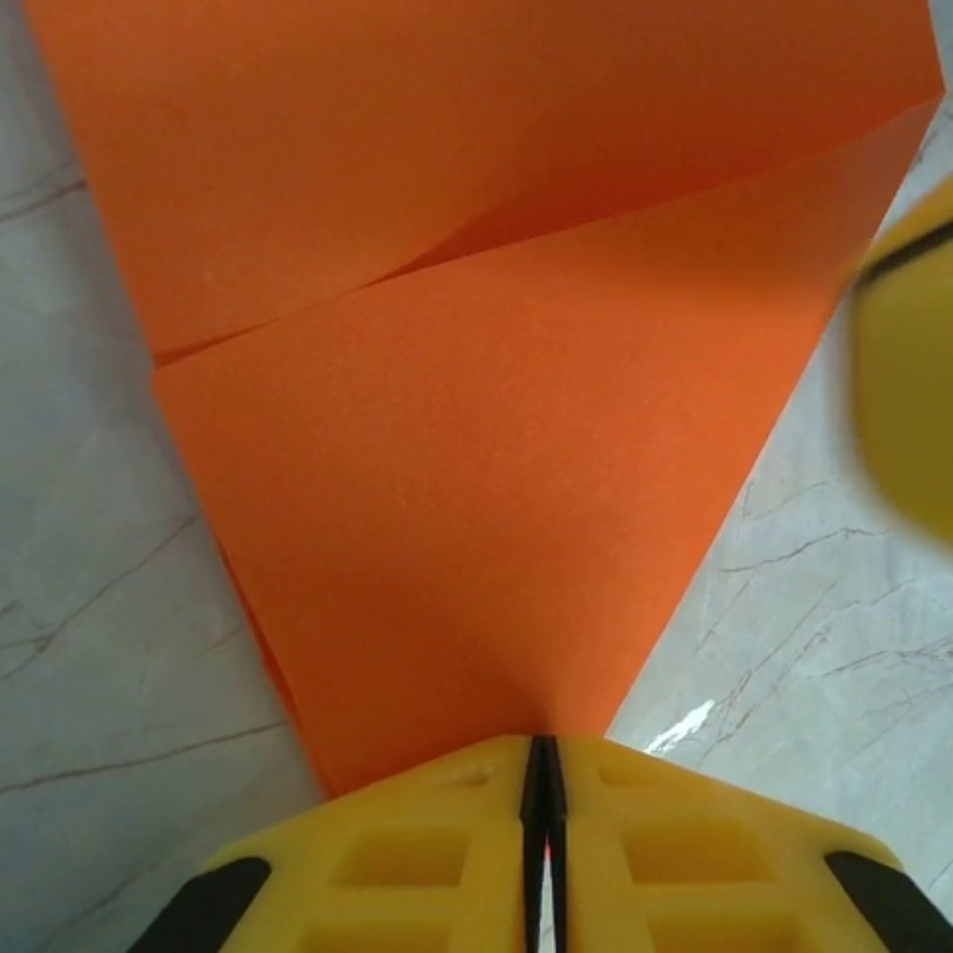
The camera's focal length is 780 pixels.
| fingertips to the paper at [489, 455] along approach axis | 0.006 metres |
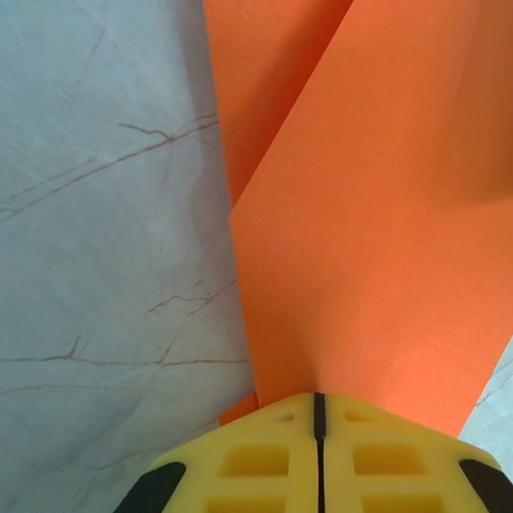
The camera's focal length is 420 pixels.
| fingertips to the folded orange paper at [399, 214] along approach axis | 0.020 metres |
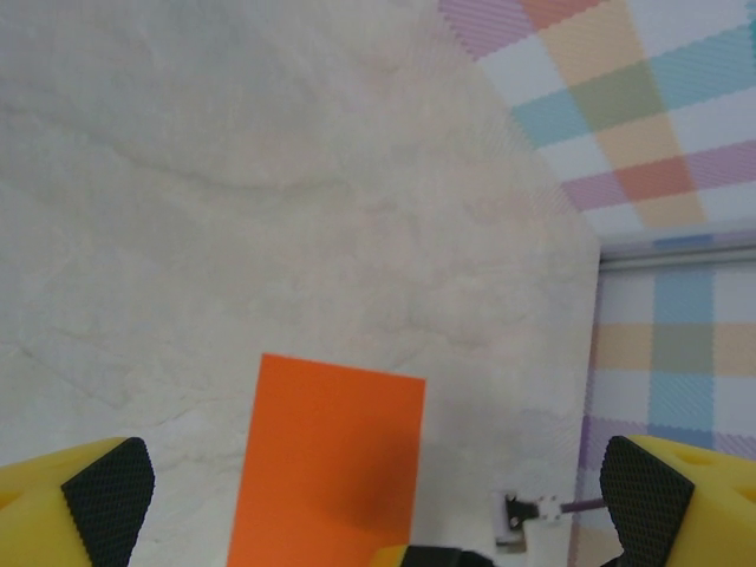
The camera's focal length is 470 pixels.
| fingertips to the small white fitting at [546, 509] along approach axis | 0.179 metres |
